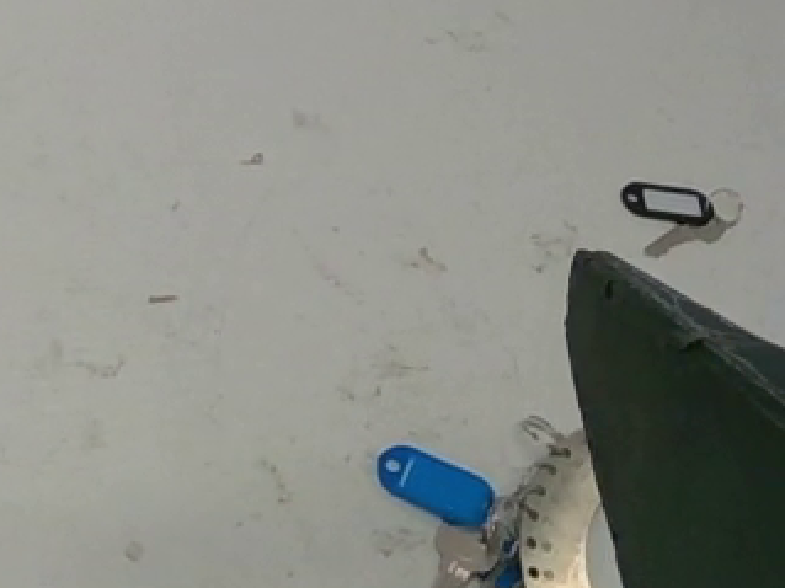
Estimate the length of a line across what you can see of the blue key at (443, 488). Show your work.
True size ≈ 4.7 cm
Edges: (380, 457), (488, 511)
Size in the image = √((488 − 380)² + (511 − 457)²) = 121 px
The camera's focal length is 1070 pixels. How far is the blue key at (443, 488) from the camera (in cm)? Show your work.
Depth = focal length × true size / size in the image = 1070 × 4.7 / 121 = 41.6 cm
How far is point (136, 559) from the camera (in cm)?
39.1
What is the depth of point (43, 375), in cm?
43.3
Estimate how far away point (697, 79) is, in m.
0.616
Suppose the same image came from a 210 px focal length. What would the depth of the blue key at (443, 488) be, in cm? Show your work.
Depth = focal length × true size / size in the image = 210 × 4.7 / 121 = 8.2 cm
